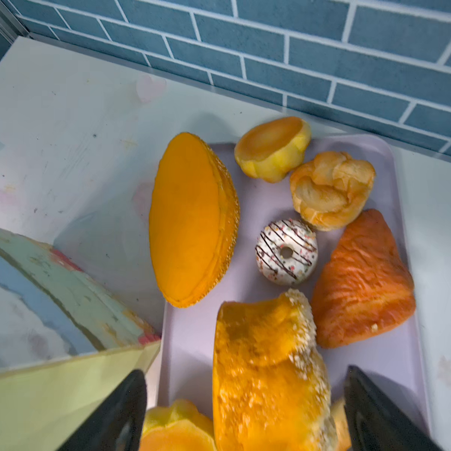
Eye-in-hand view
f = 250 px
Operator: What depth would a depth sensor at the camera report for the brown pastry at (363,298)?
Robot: 24.1 cm.
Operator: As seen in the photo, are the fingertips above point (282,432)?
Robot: Yes.
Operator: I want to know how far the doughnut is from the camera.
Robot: 27.8 cm.
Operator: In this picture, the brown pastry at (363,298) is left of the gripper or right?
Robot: Right.
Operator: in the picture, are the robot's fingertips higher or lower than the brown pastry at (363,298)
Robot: Lower.
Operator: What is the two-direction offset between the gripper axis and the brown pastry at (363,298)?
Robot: Right: 11.9 cm; down: 7.0 cm.
